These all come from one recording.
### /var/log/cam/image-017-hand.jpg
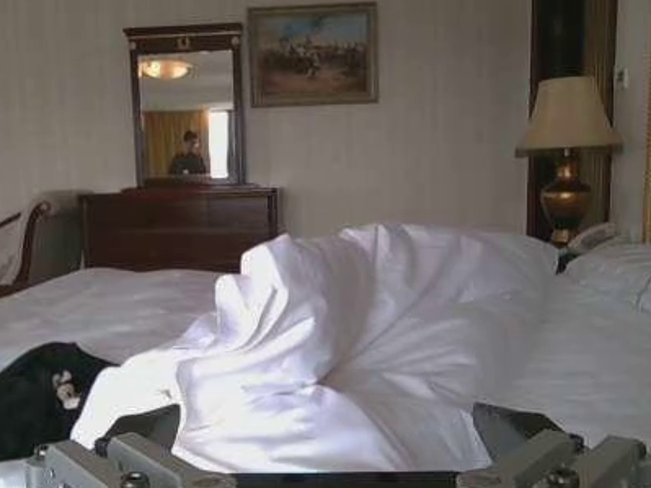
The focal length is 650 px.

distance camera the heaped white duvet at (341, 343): roughly 0.73 metres
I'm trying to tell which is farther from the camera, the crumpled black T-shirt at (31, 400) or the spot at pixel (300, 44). the spot at pixel (300, 44)
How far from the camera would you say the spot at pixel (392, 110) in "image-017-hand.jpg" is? roughly 4.08 metres
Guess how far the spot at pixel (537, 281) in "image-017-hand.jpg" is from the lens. roughly 1.49 metres
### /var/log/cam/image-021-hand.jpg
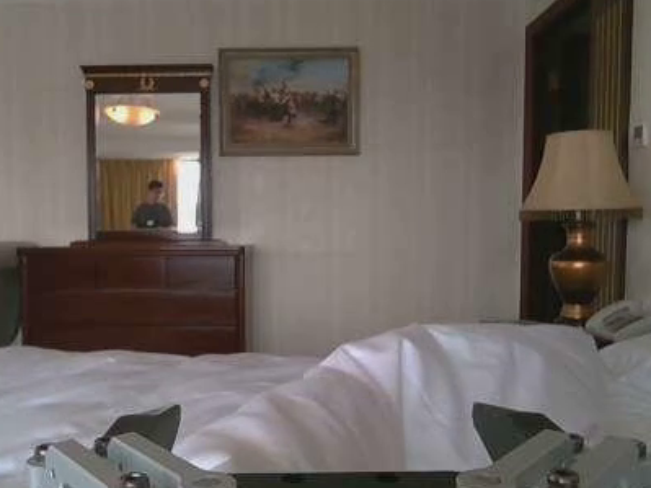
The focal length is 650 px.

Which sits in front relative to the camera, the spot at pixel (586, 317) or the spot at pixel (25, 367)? the spot at pixel (25, 367)
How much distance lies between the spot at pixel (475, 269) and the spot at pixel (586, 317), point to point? roughly 1.33 metres
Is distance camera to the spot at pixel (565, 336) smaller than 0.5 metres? no
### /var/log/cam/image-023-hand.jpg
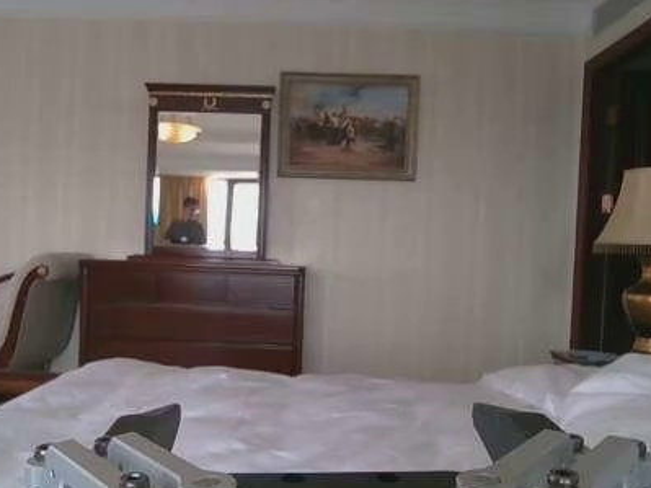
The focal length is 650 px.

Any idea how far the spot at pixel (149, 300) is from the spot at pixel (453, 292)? roughly 1.71 metres
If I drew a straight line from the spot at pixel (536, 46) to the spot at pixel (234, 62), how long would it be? roughly 1.74 metres
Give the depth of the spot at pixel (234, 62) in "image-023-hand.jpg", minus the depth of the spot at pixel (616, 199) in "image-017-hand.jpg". 0.85 metres
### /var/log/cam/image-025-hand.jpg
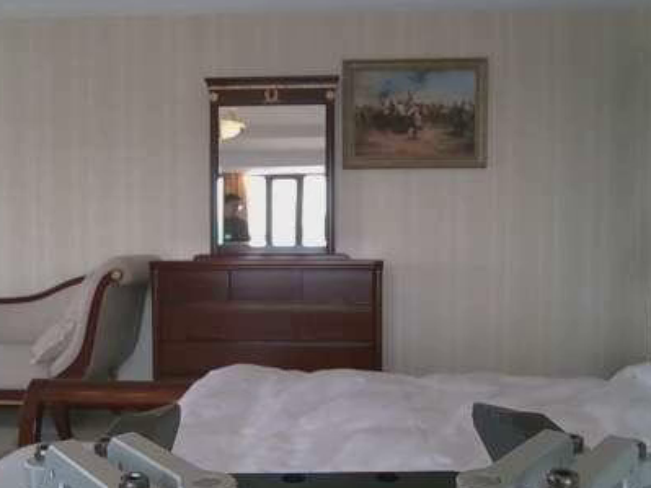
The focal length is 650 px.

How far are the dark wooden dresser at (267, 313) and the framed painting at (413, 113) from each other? roughly 1.40 metres
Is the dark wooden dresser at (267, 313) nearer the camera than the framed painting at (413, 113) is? yes
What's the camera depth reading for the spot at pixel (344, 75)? roughly 3.62 metres
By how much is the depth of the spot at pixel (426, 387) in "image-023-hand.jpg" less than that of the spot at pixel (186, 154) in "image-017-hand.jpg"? 2.42 metres
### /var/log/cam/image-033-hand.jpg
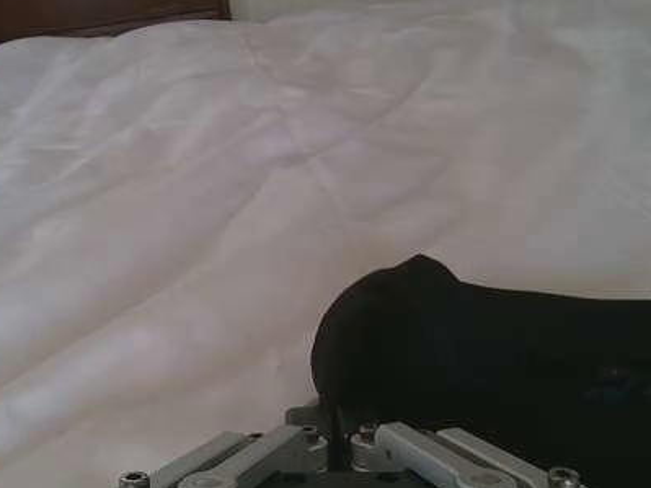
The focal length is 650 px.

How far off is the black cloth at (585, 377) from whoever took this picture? roughly 0.25 metres
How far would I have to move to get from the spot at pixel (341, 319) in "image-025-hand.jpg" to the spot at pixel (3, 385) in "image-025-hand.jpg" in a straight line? roughly 1.61 metres
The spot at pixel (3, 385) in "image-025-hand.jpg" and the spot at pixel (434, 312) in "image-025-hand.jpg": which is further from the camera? the spot at pixel (434, 312) in "image-025-hand.jpg"
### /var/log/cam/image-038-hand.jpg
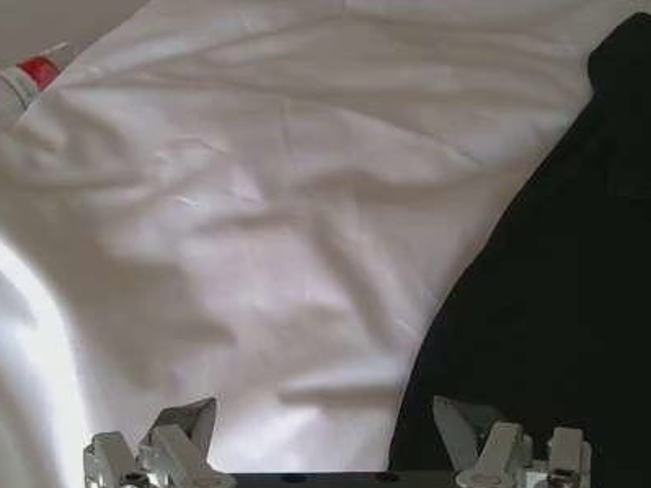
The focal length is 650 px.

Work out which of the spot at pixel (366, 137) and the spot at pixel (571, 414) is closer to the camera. the spot at pixel (571, 414)
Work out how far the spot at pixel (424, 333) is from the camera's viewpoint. roughly 0.34 metres
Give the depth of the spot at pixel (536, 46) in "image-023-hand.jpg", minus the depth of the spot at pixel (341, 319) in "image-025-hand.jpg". 0.63 metres
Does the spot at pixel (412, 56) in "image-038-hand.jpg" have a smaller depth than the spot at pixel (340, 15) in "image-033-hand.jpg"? yes
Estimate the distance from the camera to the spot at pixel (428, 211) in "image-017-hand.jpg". roughly 4.14 metres
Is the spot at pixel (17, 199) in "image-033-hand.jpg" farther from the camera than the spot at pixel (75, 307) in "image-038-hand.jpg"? yes
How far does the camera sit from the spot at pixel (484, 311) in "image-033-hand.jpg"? roughly 0.25 metres
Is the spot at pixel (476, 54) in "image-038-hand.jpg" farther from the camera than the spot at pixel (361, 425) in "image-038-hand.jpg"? yes
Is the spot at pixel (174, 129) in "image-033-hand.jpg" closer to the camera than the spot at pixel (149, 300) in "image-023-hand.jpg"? yes
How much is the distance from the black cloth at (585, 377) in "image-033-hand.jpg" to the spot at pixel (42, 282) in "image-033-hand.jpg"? roughly 0.28 metres
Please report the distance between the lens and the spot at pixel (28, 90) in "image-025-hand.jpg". roughly 3.62 metres
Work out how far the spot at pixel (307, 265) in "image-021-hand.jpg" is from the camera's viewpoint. roughly 3.70 metres
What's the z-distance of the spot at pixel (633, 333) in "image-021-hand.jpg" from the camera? roughly 2.04 metres
